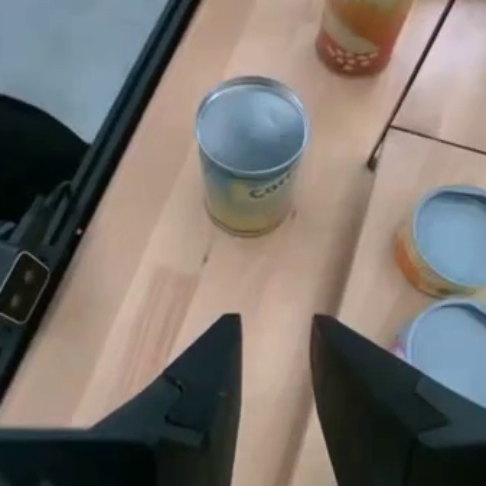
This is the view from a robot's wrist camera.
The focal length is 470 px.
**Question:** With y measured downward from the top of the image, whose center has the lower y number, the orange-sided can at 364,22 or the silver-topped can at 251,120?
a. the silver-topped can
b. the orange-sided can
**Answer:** b

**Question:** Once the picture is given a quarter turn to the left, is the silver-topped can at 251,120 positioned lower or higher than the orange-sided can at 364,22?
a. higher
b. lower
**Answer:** b

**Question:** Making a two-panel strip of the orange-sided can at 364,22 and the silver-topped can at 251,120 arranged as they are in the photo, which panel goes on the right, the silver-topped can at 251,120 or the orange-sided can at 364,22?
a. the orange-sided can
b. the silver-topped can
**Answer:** a

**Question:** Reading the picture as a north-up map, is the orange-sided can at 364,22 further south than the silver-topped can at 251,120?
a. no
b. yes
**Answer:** a

